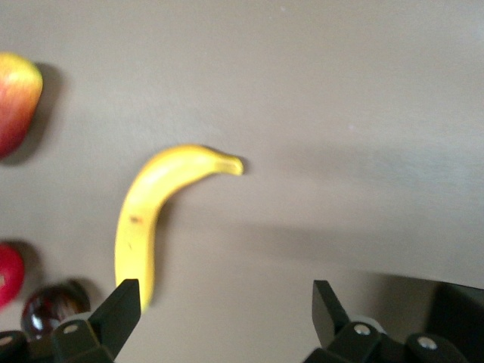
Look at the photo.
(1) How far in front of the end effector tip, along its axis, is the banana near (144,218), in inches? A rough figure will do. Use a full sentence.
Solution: The along-axis distance from the fingertips to the banana near (144,218) works out to 4 inches.
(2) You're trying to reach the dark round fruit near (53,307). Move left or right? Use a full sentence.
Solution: Relative to the gripper, the dark round fruit near (53,307) is on the left.
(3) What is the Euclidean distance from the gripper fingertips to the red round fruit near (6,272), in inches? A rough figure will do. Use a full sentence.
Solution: The separation between the fingertips and the red round fruit near (6,272) measures 10 inches.
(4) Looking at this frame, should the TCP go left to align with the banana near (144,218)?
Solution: Yes.
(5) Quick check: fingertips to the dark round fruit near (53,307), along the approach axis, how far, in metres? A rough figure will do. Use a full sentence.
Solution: The forward distance from the fingertips along the gripper's pointing direction to the dark round fruit near (53,307) is 0.11 metres.
